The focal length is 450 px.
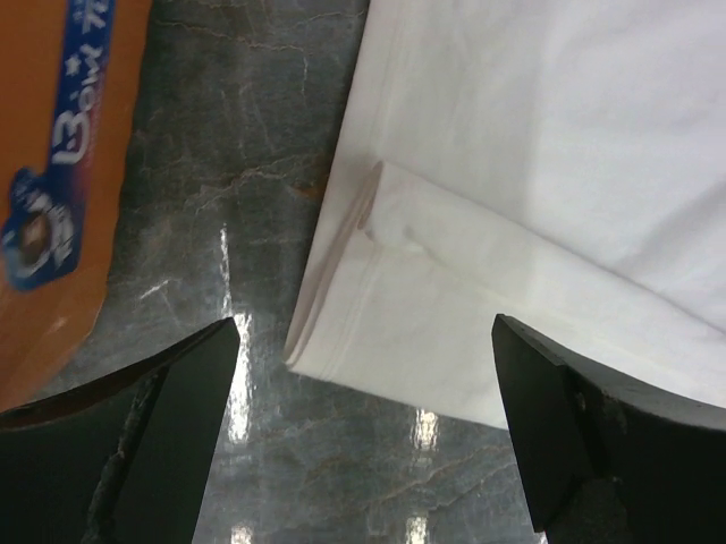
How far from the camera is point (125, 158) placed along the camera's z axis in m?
0.197

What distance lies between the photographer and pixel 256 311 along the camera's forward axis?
0.219 metres

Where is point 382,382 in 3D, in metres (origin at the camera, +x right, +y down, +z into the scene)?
(0.007, 0.058, 0.237)

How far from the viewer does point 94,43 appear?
130 millimetres

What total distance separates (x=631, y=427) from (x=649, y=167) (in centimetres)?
21.2

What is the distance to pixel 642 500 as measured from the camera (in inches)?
2.71

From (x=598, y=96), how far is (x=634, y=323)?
0.125 m

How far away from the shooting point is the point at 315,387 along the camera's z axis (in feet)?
0.762

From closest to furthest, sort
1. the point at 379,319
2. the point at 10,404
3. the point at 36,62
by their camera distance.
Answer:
1. the point at 36,62
2. the point at 10,404
3. the point at 379,319

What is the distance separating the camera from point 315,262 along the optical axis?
0.218 m

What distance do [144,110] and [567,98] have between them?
0.201m

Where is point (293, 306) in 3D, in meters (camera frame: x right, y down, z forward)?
(-0.038, 0.016, 0.222)

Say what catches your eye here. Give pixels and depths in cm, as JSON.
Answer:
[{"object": "orange basket", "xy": [68, 170], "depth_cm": 12.9}]

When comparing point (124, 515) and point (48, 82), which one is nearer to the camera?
point (124, 515)

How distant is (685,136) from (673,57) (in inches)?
1.61

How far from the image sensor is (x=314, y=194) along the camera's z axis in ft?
0.697

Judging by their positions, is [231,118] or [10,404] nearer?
[10,404]

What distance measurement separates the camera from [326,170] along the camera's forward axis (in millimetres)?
211
